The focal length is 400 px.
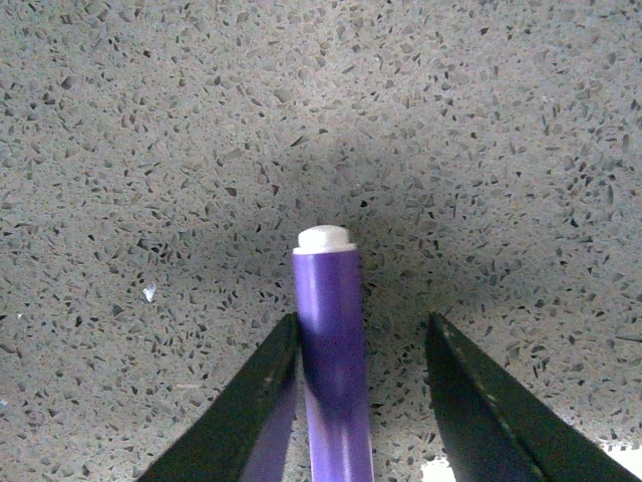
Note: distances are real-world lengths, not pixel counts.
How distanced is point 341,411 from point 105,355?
0.215 ft

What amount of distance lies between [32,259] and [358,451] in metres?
0.099

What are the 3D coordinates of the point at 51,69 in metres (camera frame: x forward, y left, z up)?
(0.107, 0.073, 0.048)

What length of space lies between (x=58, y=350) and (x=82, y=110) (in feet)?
0.214

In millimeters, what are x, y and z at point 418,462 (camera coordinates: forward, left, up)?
(104, -26, -56)

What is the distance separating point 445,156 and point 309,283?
0.158 feet

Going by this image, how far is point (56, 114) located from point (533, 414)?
5.14 inches

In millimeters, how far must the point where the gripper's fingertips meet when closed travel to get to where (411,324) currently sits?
15

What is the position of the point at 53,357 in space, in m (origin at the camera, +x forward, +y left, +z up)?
(0.108, 0.073, -0.030)

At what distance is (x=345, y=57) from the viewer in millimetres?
103

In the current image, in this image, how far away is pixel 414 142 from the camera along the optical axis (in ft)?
0.337

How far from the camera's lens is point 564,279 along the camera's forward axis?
0.102 meters

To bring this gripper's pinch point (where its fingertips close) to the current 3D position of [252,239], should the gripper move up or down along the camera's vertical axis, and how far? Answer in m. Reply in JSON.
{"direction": "up", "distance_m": 0.023}

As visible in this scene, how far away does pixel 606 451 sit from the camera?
0.103 meters

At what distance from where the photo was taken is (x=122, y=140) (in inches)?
4.18

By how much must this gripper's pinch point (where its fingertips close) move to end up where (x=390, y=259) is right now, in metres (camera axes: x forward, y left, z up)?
(0.002, -0.009, 0.018)

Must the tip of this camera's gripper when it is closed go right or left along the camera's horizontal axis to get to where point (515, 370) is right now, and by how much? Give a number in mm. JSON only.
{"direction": "right", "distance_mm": 41}

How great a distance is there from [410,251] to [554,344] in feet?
0.145

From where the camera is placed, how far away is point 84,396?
10.8 centimetres

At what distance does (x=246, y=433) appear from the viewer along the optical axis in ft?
0.204

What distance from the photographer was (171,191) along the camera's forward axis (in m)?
0.106

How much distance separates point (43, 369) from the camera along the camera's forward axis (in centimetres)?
10.8
